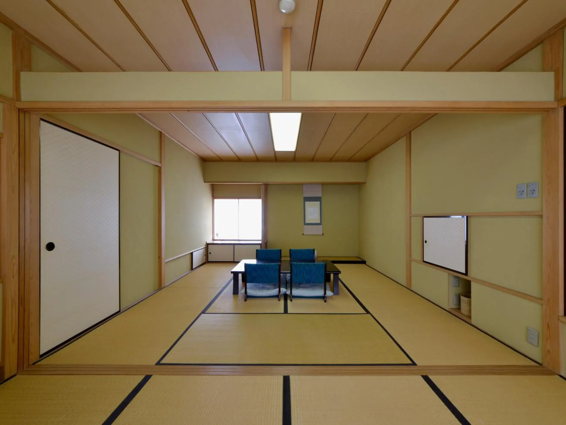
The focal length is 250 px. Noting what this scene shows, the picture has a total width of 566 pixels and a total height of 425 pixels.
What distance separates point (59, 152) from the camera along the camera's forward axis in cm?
243

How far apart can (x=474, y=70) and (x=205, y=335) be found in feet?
12.8

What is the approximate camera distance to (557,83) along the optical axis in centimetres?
186

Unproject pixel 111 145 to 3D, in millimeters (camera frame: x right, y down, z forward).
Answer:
(-2076, -812, 3112)

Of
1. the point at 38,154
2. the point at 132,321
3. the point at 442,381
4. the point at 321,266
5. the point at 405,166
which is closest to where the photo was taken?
the point at 442,381

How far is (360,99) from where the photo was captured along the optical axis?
193 centimetres

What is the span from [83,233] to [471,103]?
12.6 ft

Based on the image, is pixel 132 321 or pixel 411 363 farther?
pixel 132 321

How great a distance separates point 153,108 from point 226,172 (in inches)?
180

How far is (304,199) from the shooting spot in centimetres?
729

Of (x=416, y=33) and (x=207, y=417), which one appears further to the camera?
(x=416, y=33)

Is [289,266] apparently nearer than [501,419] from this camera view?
No

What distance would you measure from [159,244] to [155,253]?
6.7 inches

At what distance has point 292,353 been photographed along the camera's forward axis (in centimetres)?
225

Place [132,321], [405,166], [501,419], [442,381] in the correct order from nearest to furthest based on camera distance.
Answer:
1. [501,419]
2. [442,381]
3. [132,321]
4. [405,166]

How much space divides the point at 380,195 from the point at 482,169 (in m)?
2.89

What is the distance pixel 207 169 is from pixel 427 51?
18.2 feet

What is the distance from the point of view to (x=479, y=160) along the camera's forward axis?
103 inches

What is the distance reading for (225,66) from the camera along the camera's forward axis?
2.40m

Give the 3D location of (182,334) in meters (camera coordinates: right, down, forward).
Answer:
(-1.05, 1.29, 2.68)

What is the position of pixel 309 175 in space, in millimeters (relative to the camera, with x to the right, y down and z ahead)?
(701, -971, 6492)

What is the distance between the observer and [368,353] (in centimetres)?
224

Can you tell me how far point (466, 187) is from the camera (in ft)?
9.34
